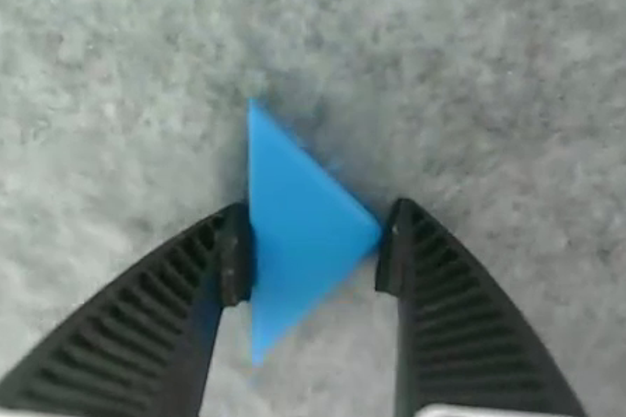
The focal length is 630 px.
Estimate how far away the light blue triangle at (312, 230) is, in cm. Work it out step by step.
Physical size ≈ 2.3 cm
Opposite edges: (254, 231), (380, 229)
Size in pixels = √((380 - 254)² + (231 - 229)²) = 126 px
Depth = focal length · physical size / size in pixels = 630 · 2.3 / 126 = 11.5 cm
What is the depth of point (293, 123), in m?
0.118
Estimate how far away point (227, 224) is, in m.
0.113
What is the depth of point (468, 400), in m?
0.082
